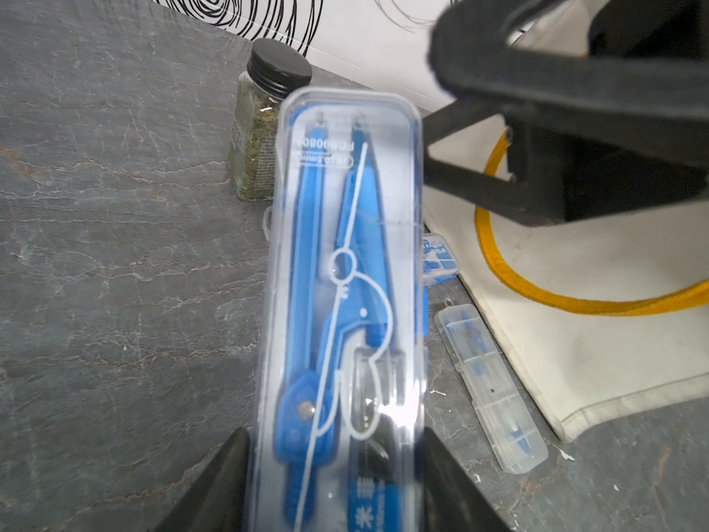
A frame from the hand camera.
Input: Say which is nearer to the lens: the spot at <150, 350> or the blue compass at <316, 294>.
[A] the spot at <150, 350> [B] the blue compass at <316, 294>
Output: B
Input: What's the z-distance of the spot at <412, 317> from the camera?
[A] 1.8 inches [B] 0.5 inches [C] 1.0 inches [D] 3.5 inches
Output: D
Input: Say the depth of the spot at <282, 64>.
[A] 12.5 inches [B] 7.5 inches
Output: B
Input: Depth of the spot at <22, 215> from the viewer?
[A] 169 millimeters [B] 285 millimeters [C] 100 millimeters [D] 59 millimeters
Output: A
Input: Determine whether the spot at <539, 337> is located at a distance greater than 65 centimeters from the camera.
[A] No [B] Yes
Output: A
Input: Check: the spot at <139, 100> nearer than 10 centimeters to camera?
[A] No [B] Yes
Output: A
